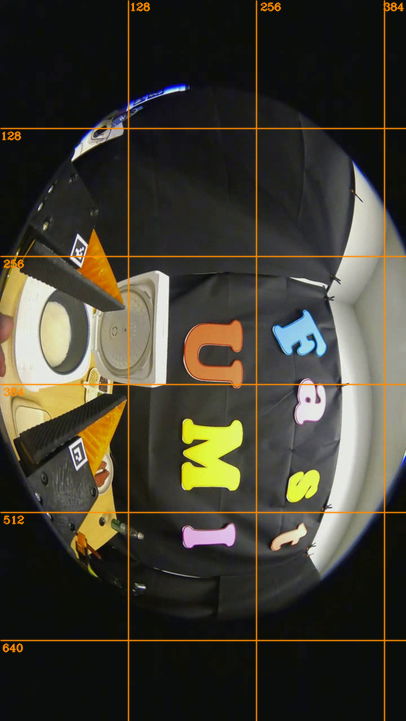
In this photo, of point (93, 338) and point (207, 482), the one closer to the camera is point (93, 338).
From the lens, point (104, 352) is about 37.8 cm away.
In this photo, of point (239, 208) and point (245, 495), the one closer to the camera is point (239, 208).
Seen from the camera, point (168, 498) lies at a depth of 64.2 cm.
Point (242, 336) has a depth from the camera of 83.8 cm.
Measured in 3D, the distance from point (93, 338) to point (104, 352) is 6.7 cm.
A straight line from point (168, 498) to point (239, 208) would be 133.4 cm long.
